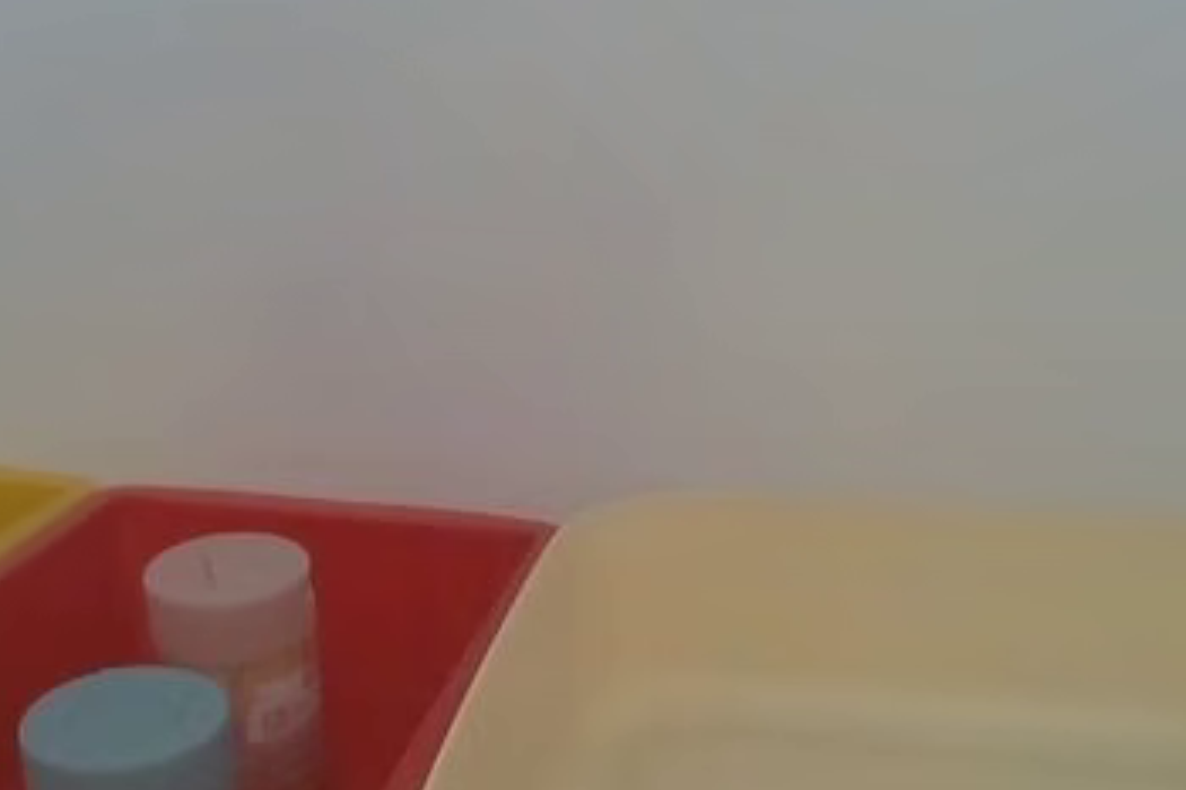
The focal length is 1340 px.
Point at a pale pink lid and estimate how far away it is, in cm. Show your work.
Position in the image: (228, 598)
Edges: (152, 612), (309, 586)
Size in the image = sqrt((309 - 152)^2 + (612 - 586)^2) = 159 px
True size: about 4.5 cm
Depth = focal length * true size / size in the image = 1340 * 4.5 / 159 = 37.9 cm
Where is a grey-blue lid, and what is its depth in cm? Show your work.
Position in the image: (130, 757)
Edges: (24, 773), (231, 735)
Size in the image = sqrt((231 - 24)^2 + (773 - 735)^2) = 210 px
True size: about 4.8 cm
Depth = focal length * true size / size in the image = 1340 * 4.8 / 210 = 30.6 cm
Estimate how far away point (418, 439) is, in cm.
54.8
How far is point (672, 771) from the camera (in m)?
0.44
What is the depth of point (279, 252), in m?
0.53
